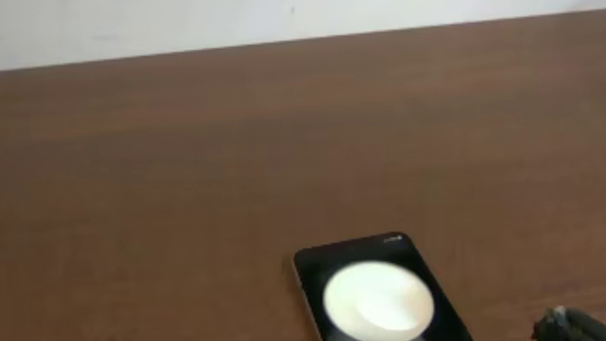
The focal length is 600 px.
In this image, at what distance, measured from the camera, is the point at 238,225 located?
382 mm

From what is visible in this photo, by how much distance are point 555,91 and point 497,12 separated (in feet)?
0.557

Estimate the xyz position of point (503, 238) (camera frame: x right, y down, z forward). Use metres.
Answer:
(0.119, 0.040, 0.371)

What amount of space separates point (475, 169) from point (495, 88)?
13.2cm

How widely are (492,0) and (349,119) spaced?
0.887 ft

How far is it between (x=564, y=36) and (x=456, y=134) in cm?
24.3

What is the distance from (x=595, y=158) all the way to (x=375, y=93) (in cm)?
18.0

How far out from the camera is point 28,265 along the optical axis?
35.4 centimetres

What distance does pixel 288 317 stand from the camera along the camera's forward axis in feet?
1.053

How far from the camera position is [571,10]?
677 millimetres

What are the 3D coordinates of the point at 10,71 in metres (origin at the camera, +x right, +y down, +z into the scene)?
(-0.293, -0.099, 0.578)

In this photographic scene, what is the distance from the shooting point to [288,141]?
463 mm

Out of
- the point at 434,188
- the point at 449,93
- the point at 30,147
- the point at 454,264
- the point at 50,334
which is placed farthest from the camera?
the point at 449,93

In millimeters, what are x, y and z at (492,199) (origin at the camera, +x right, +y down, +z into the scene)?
(122, 18, 402)

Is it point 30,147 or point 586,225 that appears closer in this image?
point 586,225

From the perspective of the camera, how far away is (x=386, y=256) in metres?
0.354

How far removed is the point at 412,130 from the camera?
0.474 meters

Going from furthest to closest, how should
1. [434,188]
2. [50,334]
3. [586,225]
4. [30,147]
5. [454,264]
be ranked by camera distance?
[30,147] → [434,188] → [586,225] → [454,264] → [50,334]

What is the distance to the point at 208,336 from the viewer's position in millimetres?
311

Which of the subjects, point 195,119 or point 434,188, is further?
point 195,119

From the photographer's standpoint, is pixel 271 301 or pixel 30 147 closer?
pixel 271 301

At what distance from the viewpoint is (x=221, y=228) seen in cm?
38.1

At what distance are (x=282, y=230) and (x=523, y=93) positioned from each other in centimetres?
26.9
